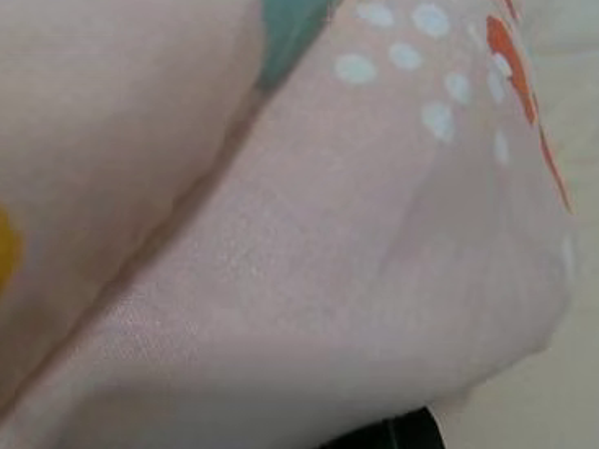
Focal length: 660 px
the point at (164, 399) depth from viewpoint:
2in
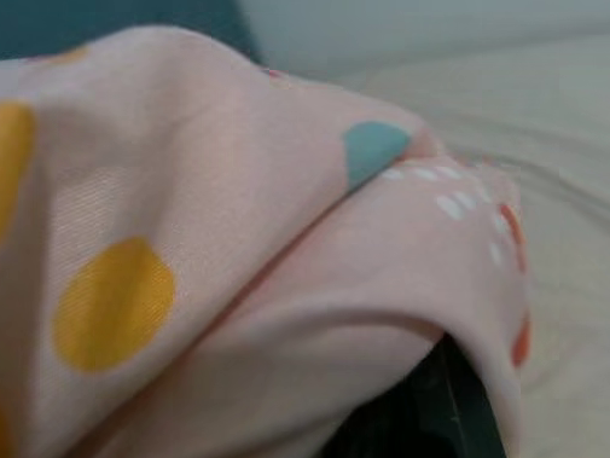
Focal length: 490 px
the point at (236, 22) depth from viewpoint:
34in
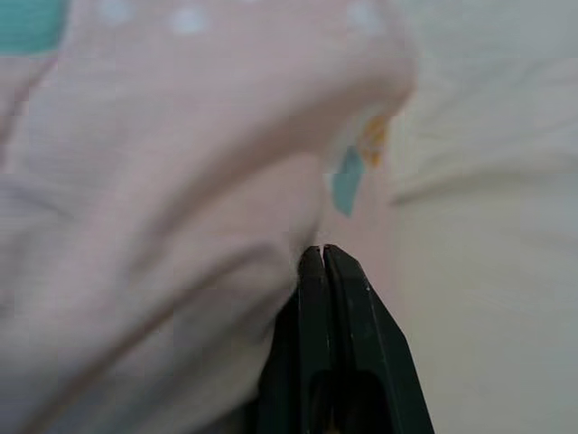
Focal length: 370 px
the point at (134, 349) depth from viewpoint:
2in
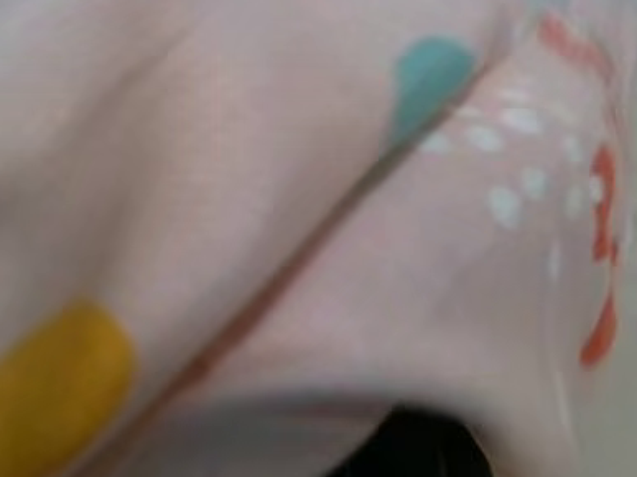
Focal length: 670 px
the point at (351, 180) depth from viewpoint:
3in
